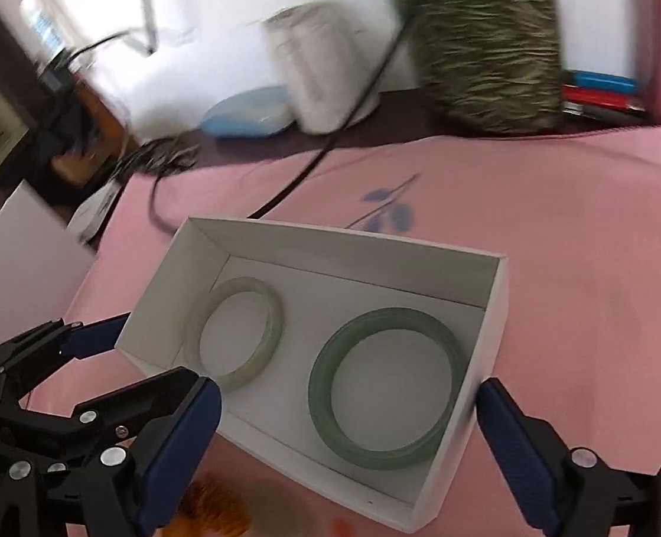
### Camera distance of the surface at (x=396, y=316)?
16.2 centimetres.

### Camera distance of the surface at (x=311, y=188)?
26.4 centimetres.

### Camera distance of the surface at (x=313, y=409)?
15.4 centimetres.

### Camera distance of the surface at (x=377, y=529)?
11.9 centimetres.

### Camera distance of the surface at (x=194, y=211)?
31.7 centimetres.

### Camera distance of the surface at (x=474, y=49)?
18.0 centimetres.

